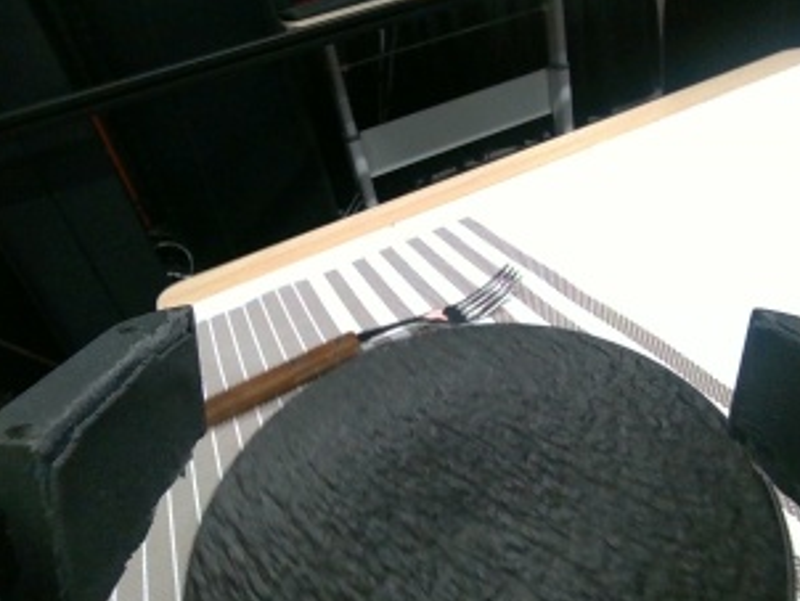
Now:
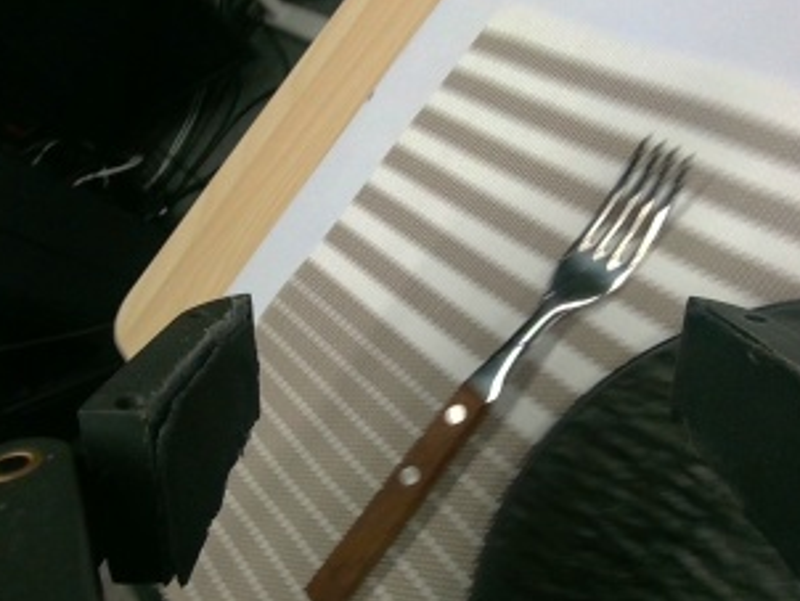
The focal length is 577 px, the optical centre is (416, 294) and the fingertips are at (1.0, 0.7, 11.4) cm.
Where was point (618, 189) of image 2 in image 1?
[484, 287]
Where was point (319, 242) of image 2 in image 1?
[318, 274]
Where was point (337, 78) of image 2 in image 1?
[381, 218]
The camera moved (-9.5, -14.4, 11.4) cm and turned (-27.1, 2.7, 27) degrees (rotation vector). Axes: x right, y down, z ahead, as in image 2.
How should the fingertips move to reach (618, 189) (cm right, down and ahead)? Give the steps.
Same point in image 1: (484, 287)
Lens distortion: small
Corrected for the turn = (484, 287) rotated by (27.1, -2.7, -27) degrees = (382, -28)
Shift in x = 382 - 618 = -236 px
Pixels from centre = 382 - 416 = -34 px
Depth = (focal length × move right - pixels from centre × move ahead) / shift = (577 × (-9.5) - (-34) × 11.4) / (-236) = (-5481.5 - (-387.6)) / (-236) = -5093.9 / (-236) = 21.6 cm
Right of the camera = (x - centre x) × depth / focal length = (618 - 416) × 21.6 / 577 = 7.6 cm
Down from the camera = (y - centre y) × depth / focal length = (189 - 294) × 21.6 / 577 = -3.9 cm
From the fingertips = (right, down, depth) - fingertips = (7.6, -3.9, 21.6) - (1.0, 0.7, 11.4) = (6.6, -4.6, 10.2) cm
Between the fingers? no
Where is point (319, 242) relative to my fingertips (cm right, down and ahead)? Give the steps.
Same point in image 1: (318, 274)
Lens distortion: small
Corrected for the turn = (318, 274) rotated by (27.1, -2.7, -27) degrees = (209, 47)
Shift in y = 47 - 242 = -195 px
Pixels from centre = 47 - 294 = -247 px
Depth = (focal length × move down - pixels from centre × move ahead) / shift = (577 × (-14.4) - (-247) × 11.4) / (-195) = (-8308.8 - (-2815.8)) / (-195) = -5493 / (-195) = 28.2 cm
Right of the camera = (x - centre x) × depth / focal length = (319 - 416) × 28.2 / 577 = -4.7 cm
Down from the camera = (y - centre y) × depth / focal length = (242 - 294) × 28.2 / 577 = -2.5 cm
From the fingertips = (right, down, depth) - fingertips = (-4.7, -2.5, 28.2) - (1.0, 0.7, 11.4) = (-5.7, -3.2, 16.8) cm
Between the fingers? no
